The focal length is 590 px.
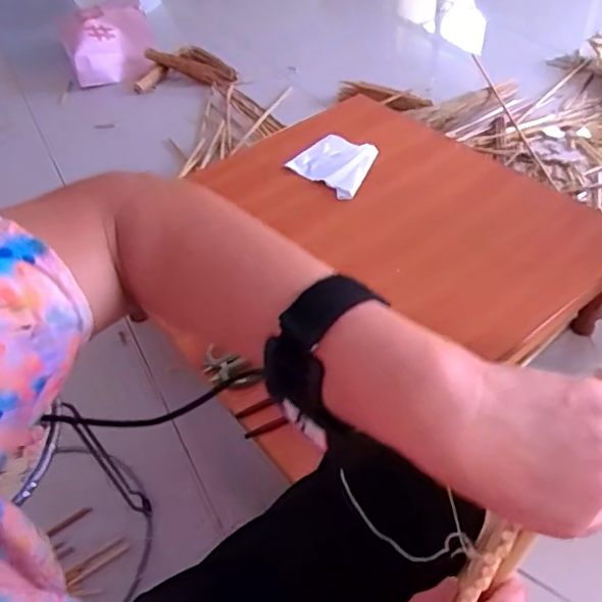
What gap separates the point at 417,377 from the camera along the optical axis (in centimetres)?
26.6

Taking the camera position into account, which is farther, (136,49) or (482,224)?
(136,49)

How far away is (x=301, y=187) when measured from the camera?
3.812 ft

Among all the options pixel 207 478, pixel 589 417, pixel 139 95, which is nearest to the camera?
pixel 589 417

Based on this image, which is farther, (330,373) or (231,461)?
(231,461)

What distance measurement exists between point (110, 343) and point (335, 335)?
96.6 centimetres

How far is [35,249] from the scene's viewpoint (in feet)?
0.965

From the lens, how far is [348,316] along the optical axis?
0.288 m

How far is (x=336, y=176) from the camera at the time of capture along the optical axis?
1153 millimetres

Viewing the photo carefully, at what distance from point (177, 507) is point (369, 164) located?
734 mm

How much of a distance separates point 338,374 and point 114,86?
7.199 ft

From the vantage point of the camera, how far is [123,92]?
219.1 cm

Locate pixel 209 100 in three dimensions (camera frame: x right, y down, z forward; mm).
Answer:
(-330, -724, 2133)

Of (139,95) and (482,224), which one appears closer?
(482,224)

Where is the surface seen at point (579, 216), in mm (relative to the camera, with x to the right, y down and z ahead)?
(477, -144, 1012)

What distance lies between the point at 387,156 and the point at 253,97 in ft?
3.401

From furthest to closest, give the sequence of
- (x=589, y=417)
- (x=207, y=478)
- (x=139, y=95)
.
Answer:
(x=139, y=95) → (x=207, y=478) → (x=589, y=417)

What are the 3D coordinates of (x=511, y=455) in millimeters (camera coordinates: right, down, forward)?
(97, 72, 273)

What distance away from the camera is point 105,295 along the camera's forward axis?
1.130 ft

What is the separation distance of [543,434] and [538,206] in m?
0.864

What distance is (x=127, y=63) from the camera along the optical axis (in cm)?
223.1

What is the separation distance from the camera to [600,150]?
1559 mm

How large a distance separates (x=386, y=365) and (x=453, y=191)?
92.5 cm
